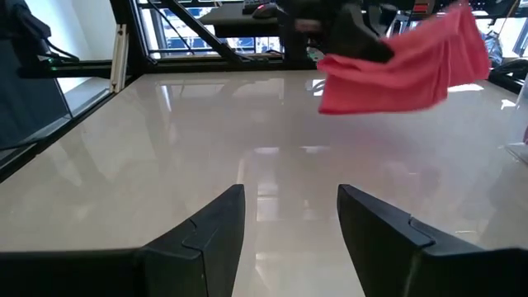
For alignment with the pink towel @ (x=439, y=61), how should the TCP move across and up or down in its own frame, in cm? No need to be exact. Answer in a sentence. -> Aligning the claw with the pink towel @ (x=439, y=61) in gripper coordinates takes 15 cm right and 4 cm up.
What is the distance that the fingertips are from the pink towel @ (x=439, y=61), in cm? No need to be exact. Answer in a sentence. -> The pink towel @ (x=439, y=61) is located 24 cm from the end effector's fingertips.
